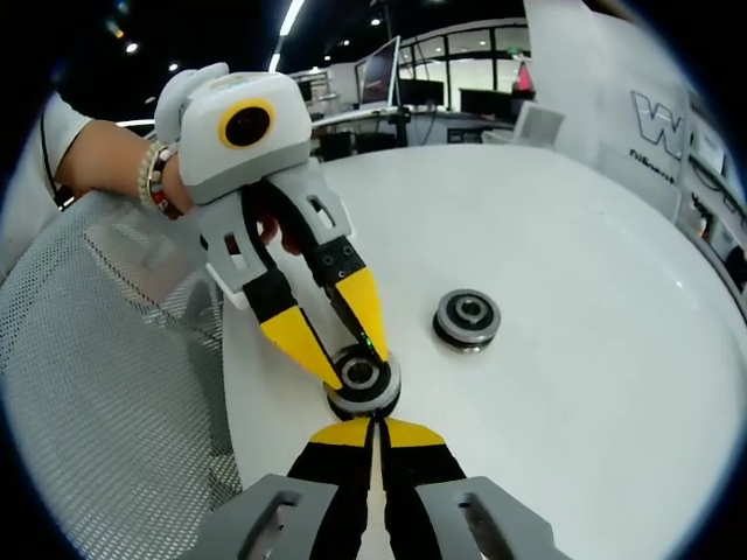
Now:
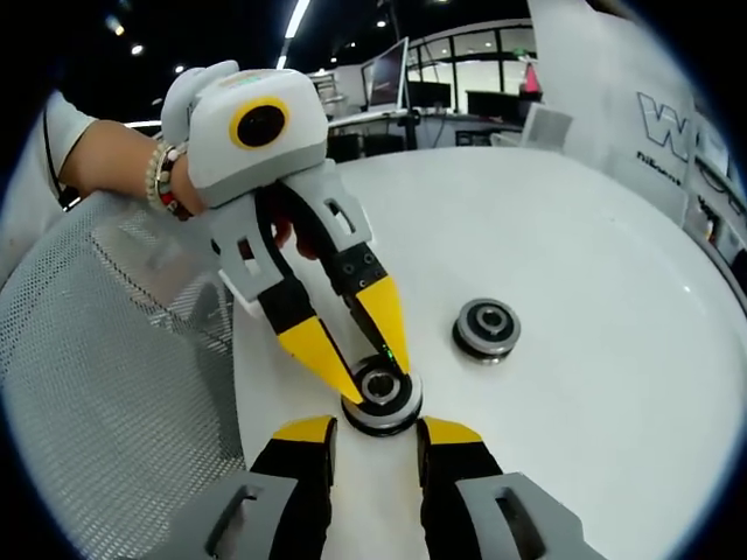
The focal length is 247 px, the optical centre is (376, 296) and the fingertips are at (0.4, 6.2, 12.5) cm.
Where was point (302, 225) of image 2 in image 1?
[286, 221]
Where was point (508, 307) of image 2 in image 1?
[488, 297]
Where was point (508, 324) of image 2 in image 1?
[487, 314]
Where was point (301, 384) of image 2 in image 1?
[284, 372]
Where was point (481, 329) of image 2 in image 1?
[460, 319]
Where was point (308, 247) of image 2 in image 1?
[293, 243]
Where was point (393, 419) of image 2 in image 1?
[372, 405]
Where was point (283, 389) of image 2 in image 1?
[267, 378]
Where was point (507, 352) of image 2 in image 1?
[488, 341]
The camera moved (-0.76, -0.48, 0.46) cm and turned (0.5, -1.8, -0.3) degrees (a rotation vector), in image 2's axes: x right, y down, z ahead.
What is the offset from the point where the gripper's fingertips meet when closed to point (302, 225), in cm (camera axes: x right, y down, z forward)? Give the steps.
In image 1: (286, 221)
Lens distortion: small
Without the rotation = (286, 221) rotated by (-0.5, 1.8, 0.3) degrees = (295, 224)
Parallax in x = 295 − 302 = -7 px, too small to triangulate
Depth by eye ≈ 13.6 cm
Right of the camera ≈ -4.3 cm
Down from the camera ≈ -4.2 cm
Offset = (right, down, depth) − fingertips = (-4.3, -4.2, 13.6) − (0.4, 6.2, 12.5) = (-4.7, -10.4, 1.1) cm
Is that point where the fingertips would close? no
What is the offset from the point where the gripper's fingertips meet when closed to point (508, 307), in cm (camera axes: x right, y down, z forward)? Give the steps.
In image 1: (488, 297)
Lens distortion: too large to triangulate
Depth by eye ≈ 14.4 cm
Right of the camera ≈ 8.5 cm
Down from the camera ≈ 0.7 cm
Offset = (right, down, depth) − fingertips = (8.5, 0.7, 14.4) − (0.4, 6.2, 12.5) = (8.1, -5.5, 1.9) cm
Is that point where the fingertips would close? no
